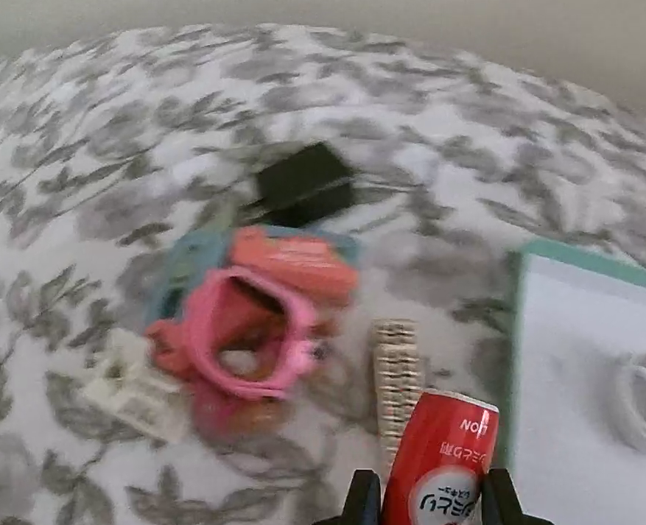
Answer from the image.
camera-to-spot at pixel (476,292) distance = 25cm
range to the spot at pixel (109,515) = 18cm
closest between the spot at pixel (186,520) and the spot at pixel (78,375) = the spot at pixel (186,520)
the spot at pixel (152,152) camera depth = 33cm
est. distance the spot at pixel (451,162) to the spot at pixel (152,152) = 22cm
